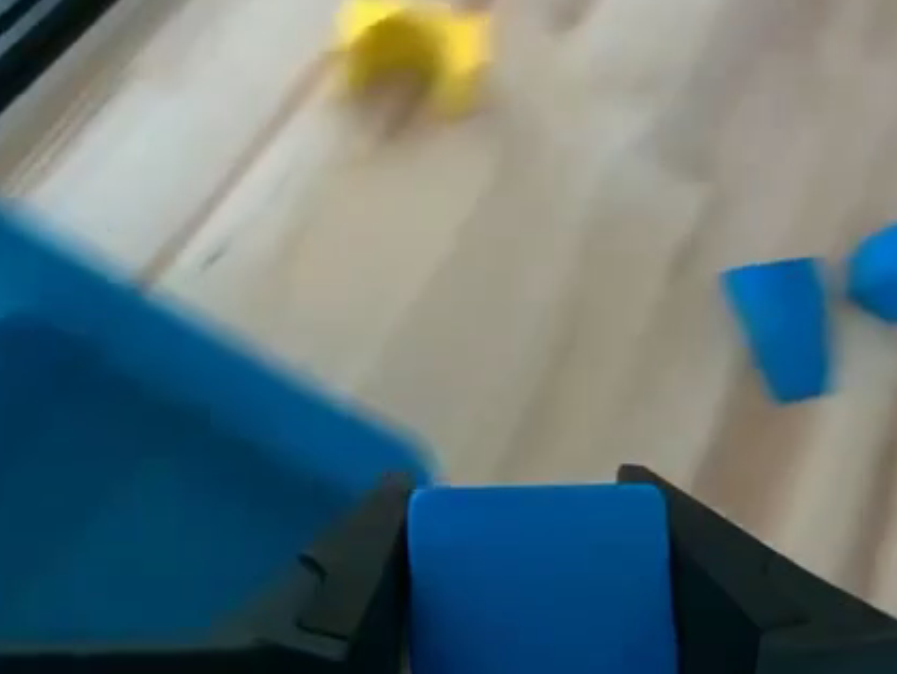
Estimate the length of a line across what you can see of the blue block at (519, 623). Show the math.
Physical span ≈ 2.9 cm
Endpoints: (412, 626), (669, 620)
Apparent span = √((669 − 412)² + (626 − 620)²) = 257 px
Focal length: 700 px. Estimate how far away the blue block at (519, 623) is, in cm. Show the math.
Distance from the camera = focal length × physical span ÷ apparent span = 700 × 2.9 ÷ 257 = 7.9 cm
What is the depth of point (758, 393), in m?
0.303
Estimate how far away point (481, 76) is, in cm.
33.3
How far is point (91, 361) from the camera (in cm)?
25.8
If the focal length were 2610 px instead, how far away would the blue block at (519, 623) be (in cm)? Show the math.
Distance from the camera = focal length × physical span ÷ apparent span = 2610 × 2.9 ÷ 257 = 29.5 cm
